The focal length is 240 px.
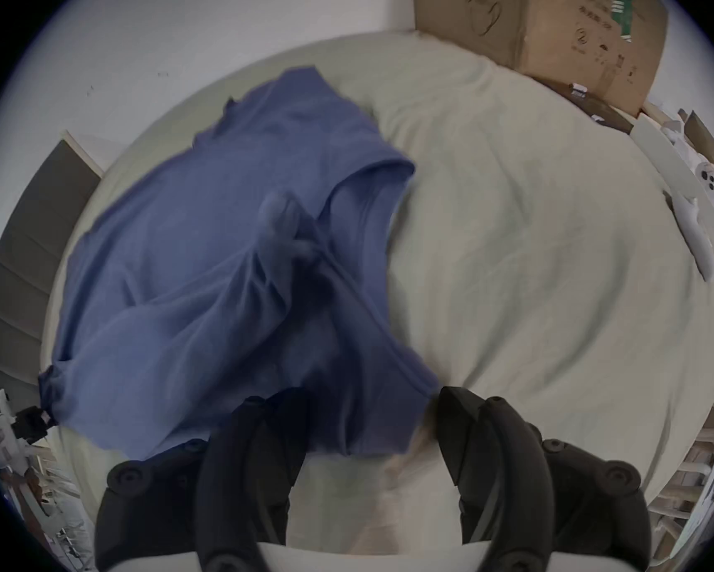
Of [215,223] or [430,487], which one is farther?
[215,223]

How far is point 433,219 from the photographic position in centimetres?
12.5

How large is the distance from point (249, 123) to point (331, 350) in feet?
0.86

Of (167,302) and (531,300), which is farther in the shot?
(167,302)

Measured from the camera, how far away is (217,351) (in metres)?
0.11

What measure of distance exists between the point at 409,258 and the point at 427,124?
0.439 ft

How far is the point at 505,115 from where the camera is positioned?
0.17m

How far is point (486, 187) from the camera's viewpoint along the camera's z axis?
130 mm

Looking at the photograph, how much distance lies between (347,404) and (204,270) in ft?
0.43

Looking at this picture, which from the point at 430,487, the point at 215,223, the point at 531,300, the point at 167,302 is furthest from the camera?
the point at 215,223

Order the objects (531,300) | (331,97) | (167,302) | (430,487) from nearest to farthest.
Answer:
(430,487) < (531,300) < (167,302) < (331,97)

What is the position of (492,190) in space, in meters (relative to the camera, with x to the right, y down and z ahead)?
(0.087, -0.063, 0.128)

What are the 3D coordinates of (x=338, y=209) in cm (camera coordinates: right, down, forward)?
(-1.1, -4.6, 13.6)

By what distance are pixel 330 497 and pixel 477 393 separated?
8.4 centimetres

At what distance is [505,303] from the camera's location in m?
0.10

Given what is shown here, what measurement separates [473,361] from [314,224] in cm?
11.2

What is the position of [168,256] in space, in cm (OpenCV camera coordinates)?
(-16.0, -2.6, 16.0)

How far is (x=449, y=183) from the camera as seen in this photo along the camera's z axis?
134 mm

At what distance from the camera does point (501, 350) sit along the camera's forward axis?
0.09 m

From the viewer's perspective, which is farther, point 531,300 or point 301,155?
point 301,155

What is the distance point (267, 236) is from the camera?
4.93 inches

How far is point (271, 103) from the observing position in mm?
214
